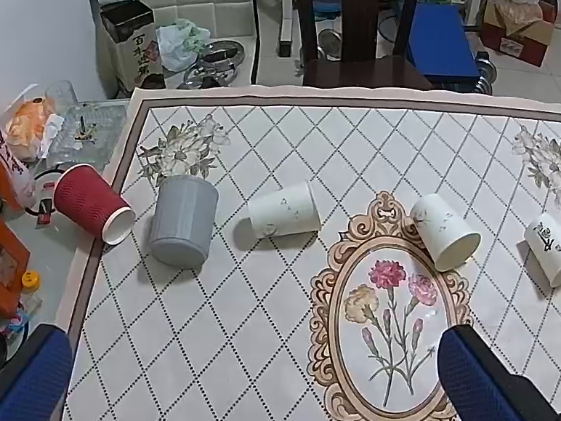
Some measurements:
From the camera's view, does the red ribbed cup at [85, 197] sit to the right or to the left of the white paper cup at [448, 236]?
left
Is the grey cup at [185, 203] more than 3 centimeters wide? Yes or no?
Yes
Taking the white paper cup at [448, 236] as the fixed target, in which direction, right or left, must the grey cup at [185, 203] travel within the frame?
right
